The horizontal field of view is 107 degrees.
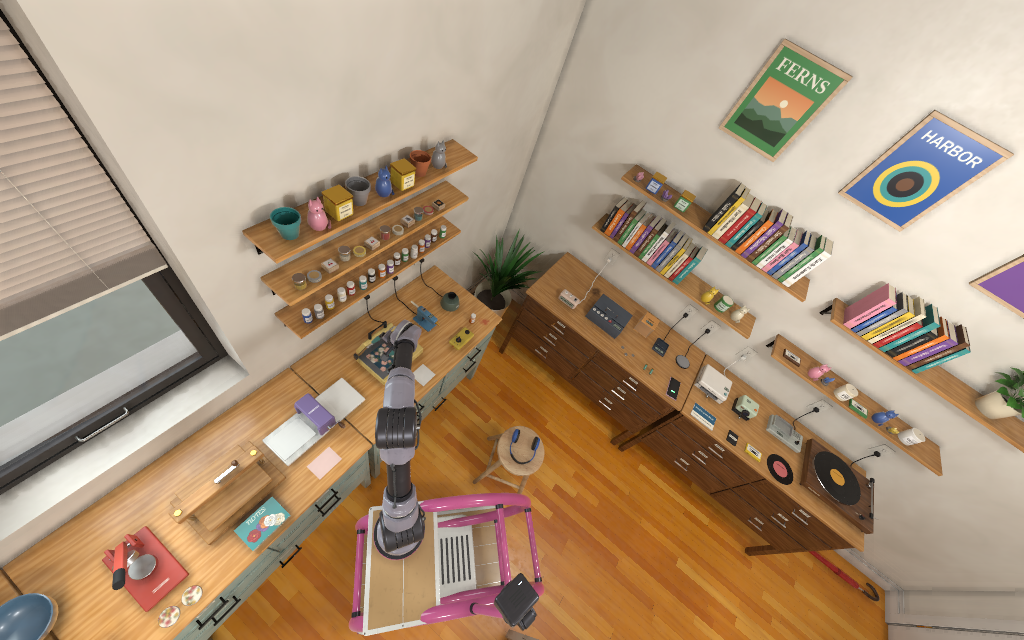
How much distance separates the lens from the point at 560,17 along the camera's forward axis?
177.4 centimetres

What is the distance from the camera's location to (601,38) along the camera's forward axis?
191.2cm

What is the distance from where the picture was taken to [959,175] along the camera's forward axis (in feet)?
4.820

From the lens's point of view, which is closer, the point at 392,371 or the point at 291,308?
the point at 392,371

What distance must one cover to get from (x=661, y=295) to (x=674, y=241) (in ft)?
1.778

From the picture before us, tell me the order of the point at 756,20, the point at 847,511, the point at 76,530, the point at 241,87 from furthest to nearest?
1. the point at 847,511
2. the point at 756,20
3. the point at 76,530
4. the point at 241,87

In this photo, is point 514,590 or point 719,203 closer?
point 514,590

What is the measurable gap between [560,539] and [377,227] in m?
2.199

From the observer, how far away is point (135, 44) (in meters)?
0.710

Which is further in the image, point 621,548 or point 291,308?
point 621,548

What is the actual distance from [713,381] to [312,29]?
2539mm

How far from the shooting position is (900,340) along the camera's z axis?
5.734ft

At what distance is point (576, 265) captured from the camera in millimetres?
2751

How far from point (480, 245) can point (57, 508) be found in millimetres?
2339

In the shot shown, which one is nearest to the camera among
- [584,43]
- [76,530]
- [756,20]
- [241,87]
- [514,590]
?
[241,87]

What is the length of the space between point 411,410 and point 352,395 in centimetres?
89.5

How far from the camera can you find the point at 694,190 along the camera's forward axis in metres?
2.069

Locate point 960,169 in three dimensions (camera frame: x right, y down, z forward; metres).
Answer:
(1.714, -0.575, 1.459)

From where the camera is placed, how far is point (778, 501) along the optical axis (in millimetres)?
2271

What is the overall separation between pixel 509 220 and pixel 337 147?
184.2 centimetres

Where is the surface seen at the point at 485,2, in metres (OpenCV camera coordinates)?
(-0.093, -1.116, 1.342)

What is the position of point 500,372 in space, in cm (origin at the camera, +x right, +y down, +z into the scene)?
(-9.1, 41.8, 303.6)

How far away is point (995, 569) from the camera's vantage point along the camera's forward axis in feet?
7.605
